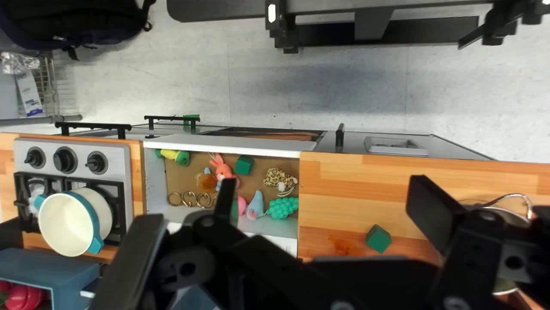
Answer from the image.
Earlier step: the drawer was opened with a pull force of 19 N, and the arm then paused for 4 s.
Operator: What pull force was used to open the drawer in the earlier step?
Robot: 19 N
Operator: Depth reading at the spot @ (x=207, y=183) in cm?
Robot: 68.5 cm from the camera.
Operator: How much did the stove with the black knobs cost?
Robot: Can't tell from the photo
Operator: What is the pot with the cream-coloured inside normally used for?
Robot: It is normally used for cooking food on a stove.
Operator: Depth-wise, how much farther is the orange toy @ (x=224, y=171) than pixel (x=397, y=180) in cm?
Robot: By about 16.7 cm.
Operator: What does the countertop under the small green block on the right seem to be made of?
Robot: Light-coloured wood
